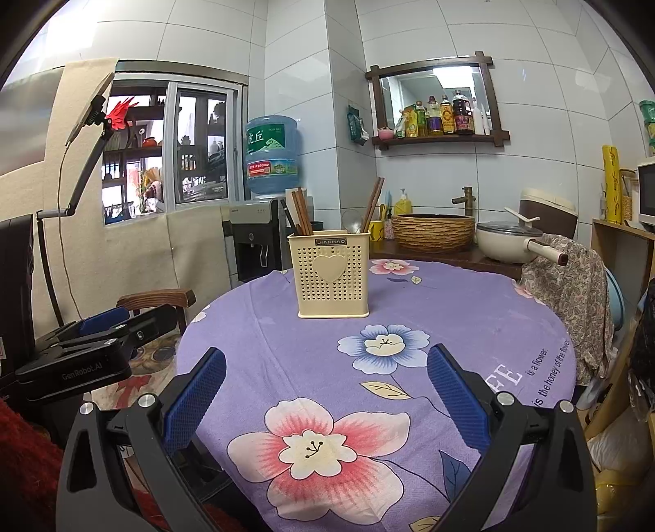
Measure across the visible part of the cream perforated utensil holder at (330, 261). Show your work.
Real span ≈ 12.9 cm
Edge pixels: (294, 274), (367, 273)
Span in pixels = sqrt((367 - 294)^2 + (274 - 273)^2) = 73 px
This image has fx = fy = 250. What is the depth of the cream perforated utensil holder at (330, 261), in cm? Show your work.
Distance = focal length * real span / span in pixels = 250 * 12.9 / 73 = 44.2 cm
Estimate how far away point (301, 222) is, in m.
0.477
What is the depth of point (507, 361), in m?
0.259
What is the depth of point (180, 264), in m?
1.023
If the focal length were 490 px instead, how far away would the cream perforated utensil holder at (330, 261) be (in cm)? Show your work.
Distance = focal length * real span / span in pixels = 490 * 12.9 / 73 = 86.6 cm
